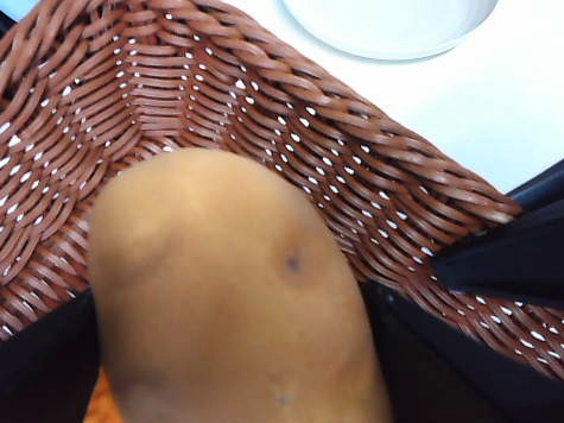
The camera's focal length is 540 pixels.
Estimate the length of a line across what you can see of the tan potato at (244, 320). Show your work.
True size ~ 5.3 cm
Endpoints: (102, 352), (361, 295)
Apparent size = sqrt((361 - 102)**2 + (352 - 295)**2) = 265 px
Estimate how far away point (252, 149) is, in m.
0.256
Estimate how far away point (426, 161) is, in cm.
18.5
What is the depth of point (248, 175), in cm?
11.0
